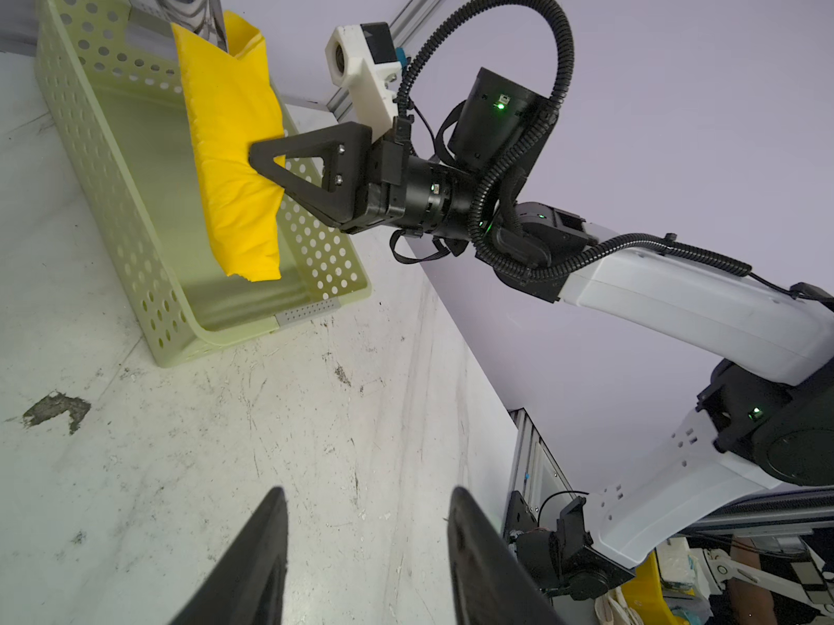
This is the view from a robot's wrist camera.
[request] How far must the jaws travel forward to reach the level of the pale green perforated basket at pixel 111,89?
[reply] 33.8 cm
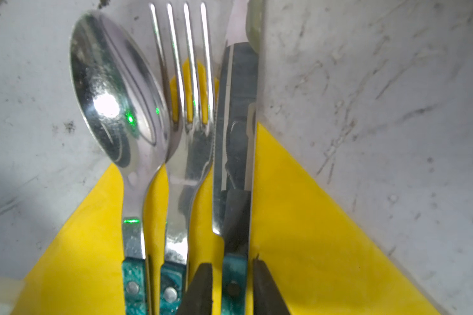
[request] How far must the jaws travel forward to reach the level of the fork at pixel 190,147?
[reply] 2.6 cm
